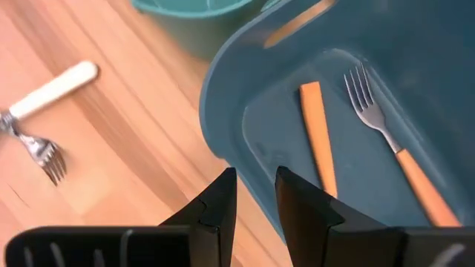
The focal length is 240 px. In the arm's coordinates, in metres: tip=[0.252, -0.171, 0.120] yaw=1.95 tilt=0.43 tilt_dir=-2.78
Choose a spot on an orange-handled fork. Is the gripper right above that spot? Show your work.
Orange-handled fork: pixel (439, 212)
Going straight down, the gripper lands at: (246, 165)
Offset right in the picture ≈ 0.184 m
Offset up in the picture ≈ -0.044 m
Picture right, in the arm's axes = (cos(yaw), sin(yaw)) = (cos(1.95), sin(1.95)) = (-0.370, 0.929)
Picture up, in the arm's axes = (-sin(yaw), cos(yaw)) = (-0.929, -0.370)
Move = offset right · picture right + offset up · picture up = 0.184 · (-0.370, 0.929) + (-0.044) · (-0.929, -0.370) = (-0.027, 0.187) m
New position = tip + move = (0.252, -0.171) + (-0.027, 0.187) = (0.225, 0.016) m
Length of the move = √((-0.027)² + 0.187²) = 0.189 m
Lined up (within 0.02 m)? 0.189 ≥ 0.02, so no
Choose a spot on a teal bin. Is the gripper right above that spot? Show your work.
Teal bin: pixel (200, 21)
Going straight down, the gripper lands at: (246, 165)
Offset right in the picture ≈ -0.029 m
Offset up in the picture ≈ 0.079 m
Picture right, in the arm's axes = (cos(yaw), sin(yaw)) = (cos(1.95), sin(1.95)) = (-0.370, 0.929)
Picture up, in the arm's axes = (-sin(yaw), cos(yaw)) = (-0.929, -0.370)
Move = offset right · picture right + offset up · picture up = -0.029 · (-0.370, 0.929) + 0.079 · (-0.929, -0.370) = (-0.063, -0.056) m
New position = tip + move = (0.252, -0.171) + (-0.063, -0.056) = (0.189, -0.227) m
Length of the move = √((-0.063)² + (-0.056)²) = 0.084 m
Lined up (within 0.02 m)? 0.084 ≥ 0.02, so no
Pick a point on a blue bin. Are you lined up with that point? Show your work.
Blue bin: pixel (410, 36)
Going straight down, the gripper lands at: (246, 165)
Offset right in the picture ≈ 0.126 m
Offset up in the picture ≈ 0.102 m
Picture right, in the arm's axes = (cos(yaw), sin(yaw)) = (cos(1.95), sin(1.95)) = (-0.370, 0.929)
Picture up, in the arm's axes = (-sin(yaw), cos(yaw)) = (-0.929, -0.370)
Move = offset right · picture right + offset up · picture up = 0.126 · (-0.370, 0.929) + 0.102 · (-0.929, -0.370) = (-0.141, 0.079) m
New position = tip + move = (0.252, -0.171) + (-0.141, 0.079) = (0.111, -0.092) m
Length of the move = √((-0.141)² + 0.079²) = 0.162 m
Lined up (within 0.02 m)? 0.162 ≥ 0.02, so no
